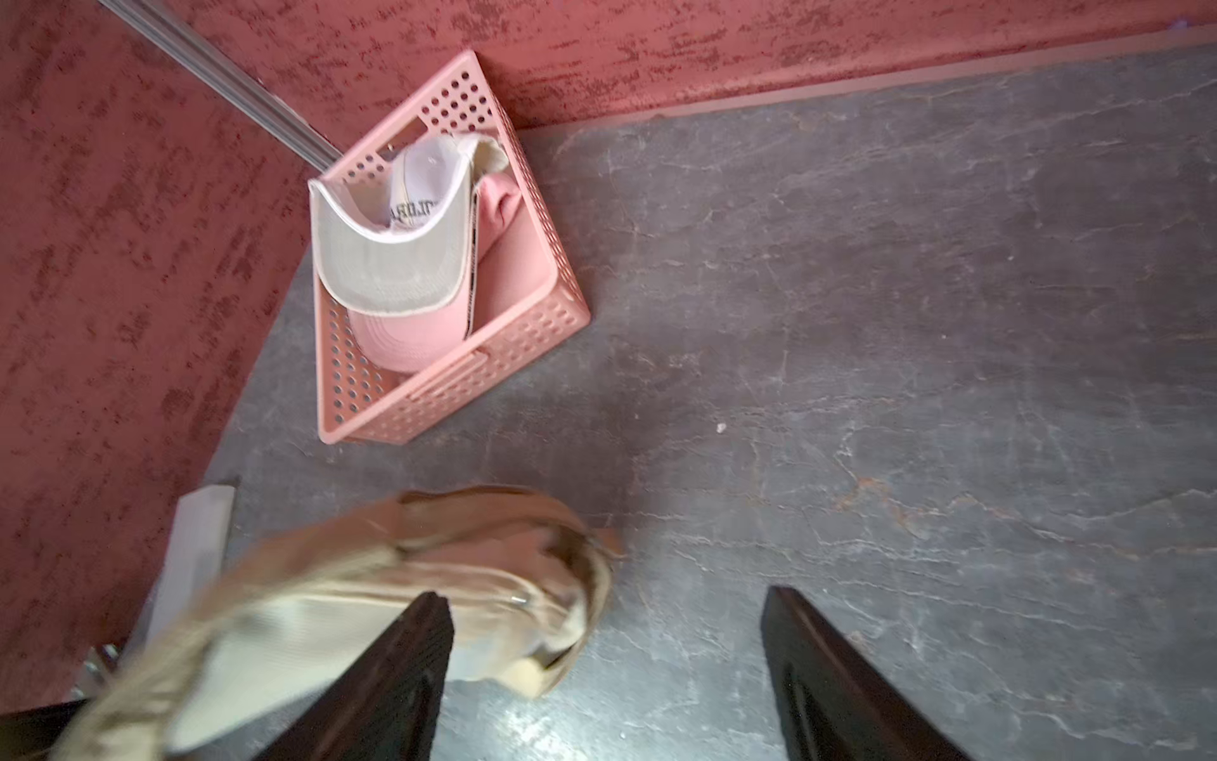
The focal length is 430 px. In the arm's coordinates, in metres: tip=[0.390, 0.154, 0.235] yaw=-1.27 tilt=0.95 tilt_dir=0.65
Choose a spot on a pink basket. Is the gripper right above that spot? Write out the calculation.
Pink basket: at (526, 312)
Spot straight below the gripper: (744, 587)
Gap right in the picture ≈ -0.128 m
Gap up in the picture ≈ 0.177 m
Picture right, in the arm's axes = (cos(yaw), sin(yaw)) = (cos(-1.27), sin(-1.27)) = (0.296, -0.955)
Picture up, in the arm's axes = (-sin(yaw), cos(yaw)) = (0.955, 0.296)
Move = gap right × picture right + gap up × picture up = -0.128 × (0.296, -0.955) + 0.177 × (0.955, 0.296) = (0.131, 0.175) m
Target = tip + move = (0.390, 0.154) + (0.131, 0.175) = (0.521, 0.329) m
Length of the move = √(0.131² + 0.175²) = 0.219 m
Lined up (within 0.02 m)? 0.219 ≥ 0.02, so no
